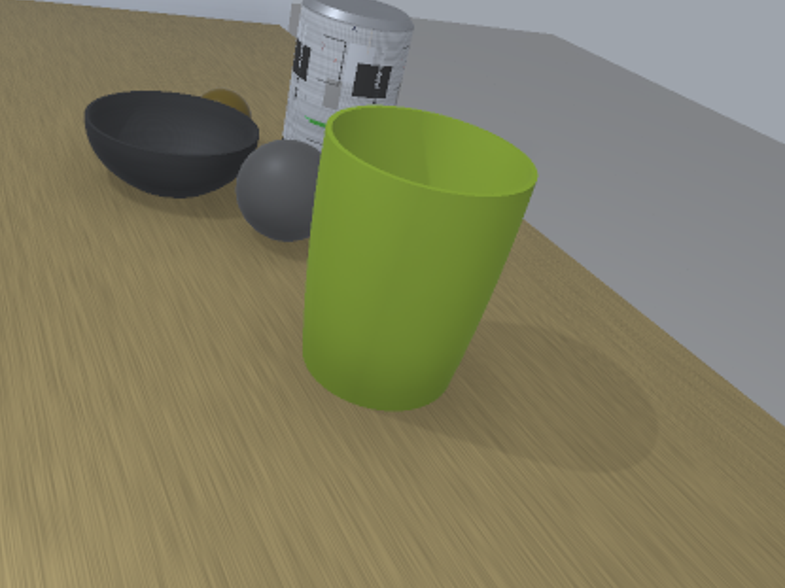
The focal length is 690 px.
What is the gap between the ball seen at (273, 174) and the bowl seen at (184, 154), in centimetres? 0.9 centimeters
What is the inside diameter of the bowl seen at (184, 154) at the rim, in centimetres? 9.4 centimeters
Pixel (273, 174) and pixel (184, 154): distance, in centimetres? 12.4 centimeters
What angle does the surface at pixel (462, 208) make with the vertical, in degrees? 1°
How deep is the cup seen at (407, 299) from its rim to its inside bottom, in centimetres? 9.8 centimeters
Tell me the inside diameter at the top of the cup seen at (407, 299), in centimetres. 8.0 centimeters
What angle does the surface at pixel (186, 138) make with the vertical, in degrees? 41°
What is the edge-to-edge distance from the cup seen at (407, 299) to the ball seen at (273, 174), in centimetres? 4.7 centimeters
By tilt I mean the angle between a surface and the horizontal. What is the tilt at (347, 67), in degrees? 90°
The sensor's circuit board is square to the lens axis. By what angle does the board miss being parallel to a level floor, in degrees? 58°
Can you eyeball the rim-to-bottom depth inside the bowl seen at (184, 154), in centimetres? 3.5 centimeters
